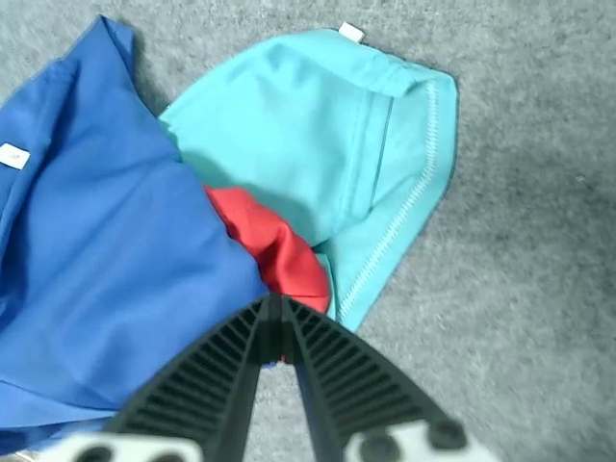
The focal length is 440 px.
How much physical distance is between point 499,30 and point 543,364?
0.179m

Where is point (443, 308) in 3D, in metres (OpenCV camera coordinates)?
(0.079, 0.045, 0.241)

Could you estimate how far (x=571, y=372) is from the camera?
9.54 inches

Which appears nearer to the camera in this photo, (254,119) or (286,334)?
(286,334)

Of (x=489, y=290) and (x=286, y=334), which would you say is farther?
(x=489, y=290)

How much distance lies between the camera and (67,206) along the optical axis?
21.8 cm

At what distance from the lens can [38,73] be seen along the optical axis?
265 millimetres

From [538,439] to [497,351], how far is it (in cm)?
5.7

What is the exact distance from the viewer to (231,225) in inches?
8.02

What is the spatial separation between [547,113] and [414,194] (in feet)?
0.259

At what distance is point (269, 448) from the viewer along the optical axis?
0.261 m

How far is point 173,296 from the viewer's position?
0.195 meters

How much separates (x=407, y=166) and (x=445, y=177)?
0.020 meters

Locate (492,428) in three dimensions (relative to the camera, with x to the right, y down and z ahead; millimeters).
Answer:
(108, 114, 248)

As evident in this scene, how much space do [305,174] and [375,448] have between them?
16.8 centimetres

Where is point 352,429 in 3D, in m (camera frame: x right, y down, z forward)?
(0.010, 0.037, 0.081)

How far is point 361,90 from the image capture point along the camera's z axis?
0.229 meters

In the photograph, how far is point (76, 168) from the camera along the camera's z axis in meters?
0.226

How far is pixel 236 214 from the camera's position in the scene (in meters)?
0.204

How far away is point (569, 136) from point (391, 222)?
0.101 metres

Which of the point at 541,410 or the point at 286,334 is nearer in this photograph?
the point at 286,334
